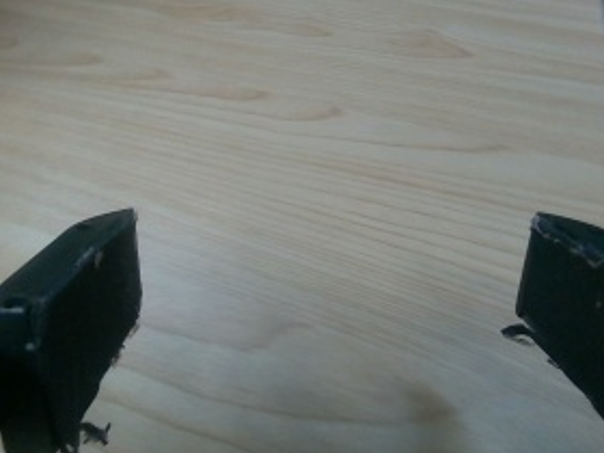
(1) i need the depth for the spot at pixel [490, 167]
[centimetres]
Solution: Estimated at 17.6 cm.
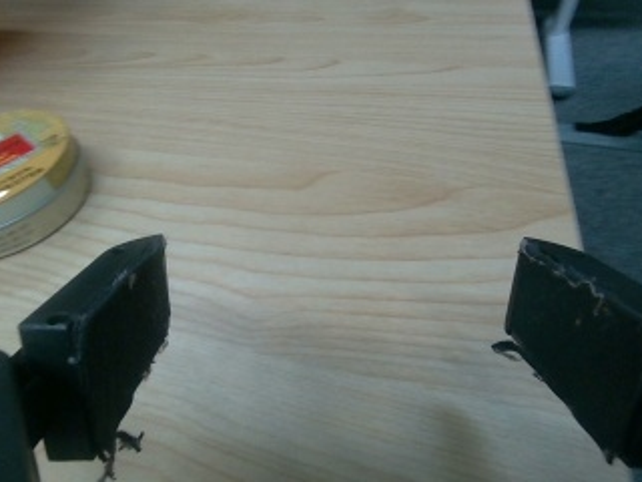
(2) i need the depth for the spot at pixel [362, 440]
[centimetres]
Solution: Estimated at 11.3 cm.
